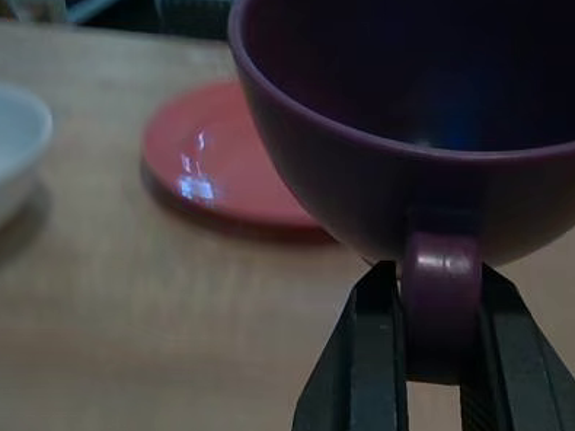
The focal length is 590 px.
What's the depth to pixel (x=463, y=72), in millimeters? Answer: 160
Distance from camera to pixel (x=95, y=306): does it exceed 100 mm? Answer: yes
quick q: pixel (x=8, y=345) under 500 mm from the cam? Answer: yes
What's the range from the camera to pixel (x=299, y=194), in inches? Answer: 4.6
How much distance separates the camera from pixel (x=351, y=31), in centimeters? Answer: 15.4
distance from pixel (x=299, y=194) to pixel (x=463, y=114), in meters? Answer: 0.072
